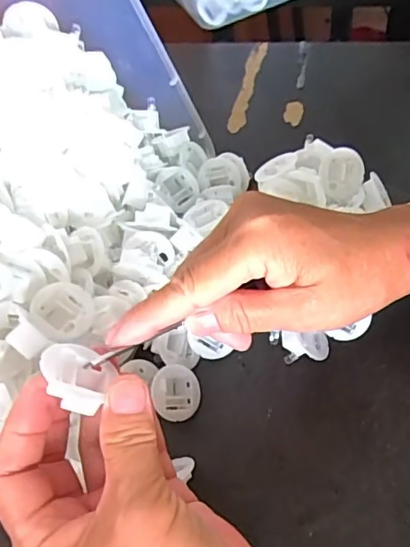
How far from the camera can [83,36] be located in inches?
15.92

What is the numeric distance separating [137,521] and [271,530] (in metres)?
0.104

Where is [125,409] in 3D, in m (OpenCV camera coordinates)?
(-0.031, 0.057, 0.218)

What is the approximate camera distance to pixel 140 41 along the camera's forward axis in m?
0.399

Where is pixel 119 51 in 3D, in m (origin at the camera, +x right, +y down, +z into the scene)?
(-0.052, -0.148, 0.409)

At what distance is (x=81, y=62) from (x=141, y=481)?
0.969 ft

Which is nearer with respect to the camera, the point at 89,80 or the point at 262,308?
the point at 262,308

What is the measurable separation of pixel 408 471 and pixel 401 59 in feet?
1.382

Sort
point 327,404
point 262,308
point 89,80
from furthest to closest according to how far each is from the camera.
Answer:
point 89,80 → point 327,404 → point 262,308

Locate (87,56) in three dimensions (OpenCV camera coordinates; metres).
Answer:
(-0.071, -0.138, 0.396)

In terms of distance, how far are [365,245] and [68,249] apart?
7.35 inches

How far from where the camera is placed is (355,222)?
0.250 meters

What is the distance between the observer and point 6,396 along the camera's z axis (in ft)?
0.886

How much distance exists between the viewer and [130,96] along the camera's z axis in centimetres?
42.7

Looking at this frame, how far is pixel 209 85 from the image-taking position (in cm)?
55.4

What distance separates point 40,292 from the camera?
1.050 ft

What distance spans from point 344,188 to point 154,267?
14.3 cm

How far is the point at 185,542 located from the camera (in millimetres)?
184

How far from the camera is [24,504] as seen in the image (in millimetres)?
212

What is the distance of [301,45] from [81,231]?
1.099 feet

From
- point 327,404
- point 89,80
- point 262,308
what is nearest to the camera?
point 262,308
